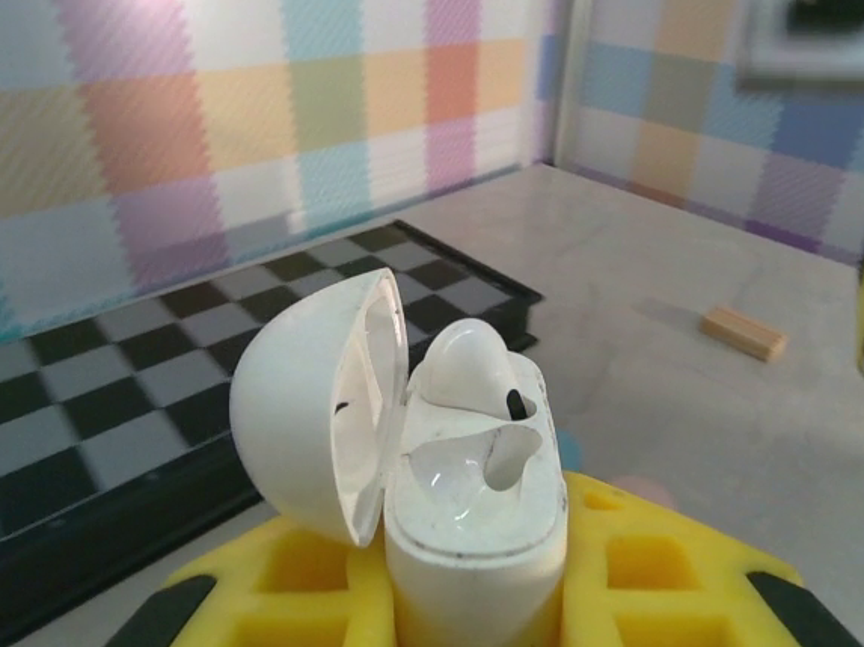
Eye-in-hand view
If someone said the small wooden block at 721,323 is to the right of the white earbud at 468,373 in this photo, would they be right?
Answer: yes
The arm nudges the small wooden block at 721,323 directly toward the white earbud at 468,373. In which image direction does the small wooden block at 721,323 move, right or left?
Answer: left
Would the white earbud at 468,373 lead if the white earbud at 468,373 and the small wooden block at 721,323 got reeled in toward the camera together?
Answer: yes
